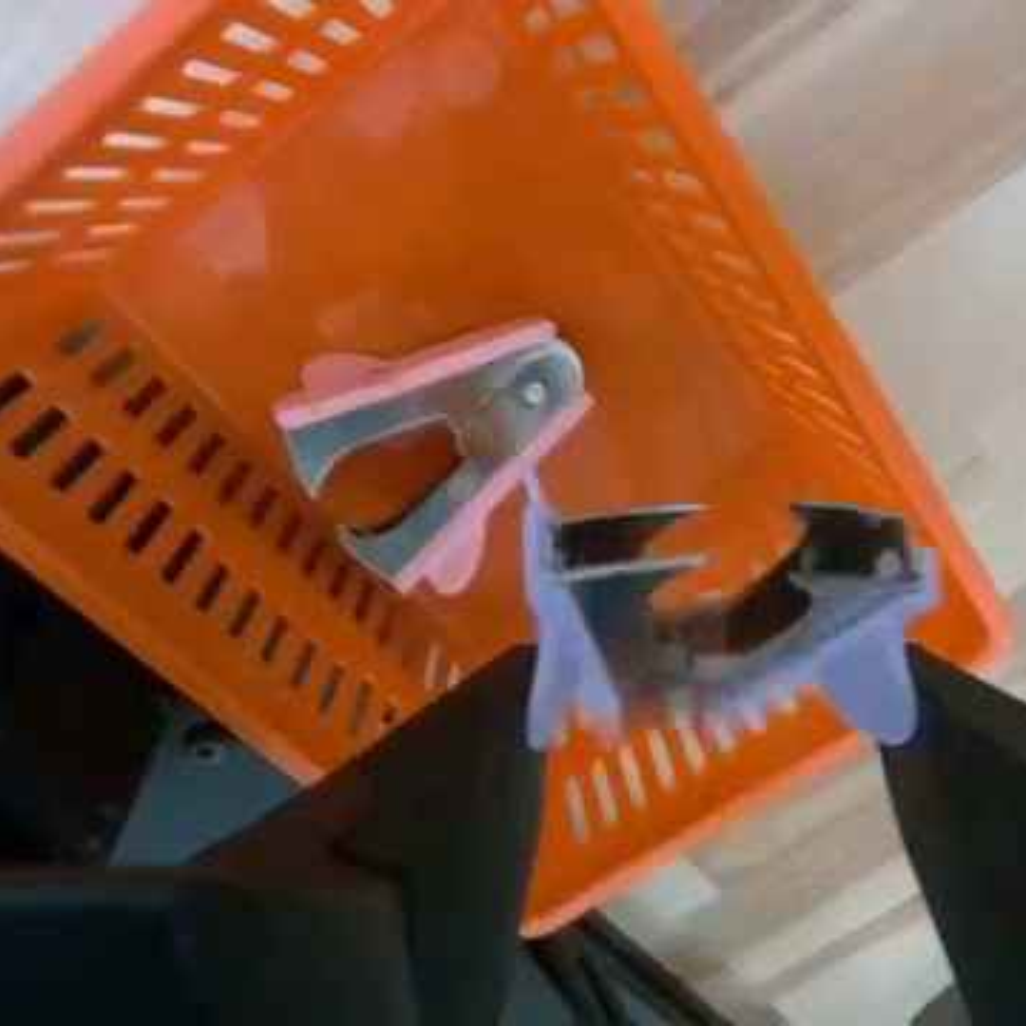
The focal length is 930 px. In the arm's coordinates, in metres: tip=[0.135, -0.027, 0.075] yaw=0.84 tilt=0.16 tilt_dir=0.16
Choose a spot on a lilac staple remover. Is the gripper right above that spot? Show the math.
Lilac staple remover: at (716, 617)
Going straight down, the gripper lands at: (629, 420)
Error right in the picture: about -0.004 m
Error up in the picture: about 0.018 m (measured in the arm's xy plane; from this camera angle, the point appears below the landing spot)
Picture right, in the arm's axes = (cos(yaw), sin(yaw)) = (cos(0.84), sin(0.84)) = (0.667, 0.745)
Picture up, in the arm's axes = (-sin(yaw), cos(yaw)) = (-0.745, 0.667)
Move = error right * picture right + error up * picture up = -0.004 * (0.667, 0.745) + 0.018 * (-0.745, 0.667) = (-0.016, 0.009) m
New position = tip + move = (0.135, -0.027) + (-0.016, 0.009) = (0.119, -0.018) m
Distance to move = sqrt((-0.016)^2 + 0.009^2) = 0.018 m
Lined up (within 0.02 m)? 0.018 < 0.02, so yes
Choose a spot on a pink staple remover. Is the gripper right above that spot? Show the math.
Pink staple remover: at (434, 440)
Going straight down, the gripper lands at: (629, 420)
Error right in the picture: about -0.040 m
Error up in the picture: about 0.001 m
Picture right, in the arm's axes = (cos(yaw), sin(yaw)) = (cos(0.84), sin(0.84)) = (0.667, 0.745)
Picture up, in the arm's axes = (-sin(yaw), cos(yaw)) = (-0.745, 0.667)
Move = error right * picture right + error up * picture up = -0.040 * (0.667, 0.745) + 0.001 * (-0.745, 0.667) = (-0.027, -0.029) m
New position = tip + move = (0.135, -0.027) + (-0.027, -0.029) = (0.108, -0.056) m
Distance to move = sqrt((-0.027)^2 + (-0.029)^2) = 0.040 m
Lined up (within 0.02 m)? 0.040 >= 0.02, so no
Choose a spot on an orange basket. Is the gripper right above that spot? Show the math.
Orange basket: at (64, 317)
Going straight down, the gripper lands at: (629, 420)
Error right in the picture: about -0.097 m
Error up in the picture: about 0.030 m
Picture right, in the arm's axes = (cos(yaw), sin(yaw)) = (cos(0.84), sin(0.84)) = (0.667, 0.745)
Picture up, in the arm's axes = (-sin(yaw), cos(yaw)) = (-0.745, 0.667)
Move = error right * picture right + error up * picture up = -0.097 * (0.667, 0.745) + 0.030 * (-0.745, 0.667) = (-0.087, -0.052) m
New position = tip + move = (0.135, -0.027) + (-0.087, -0.052) = (0.048, -0.079) m
Distance to move = sqrt((-0.087)^2 + (-0.052)^2) = 0.101 m
Lined up (within 0.02 m)? 0.101 >= 0.02, so no
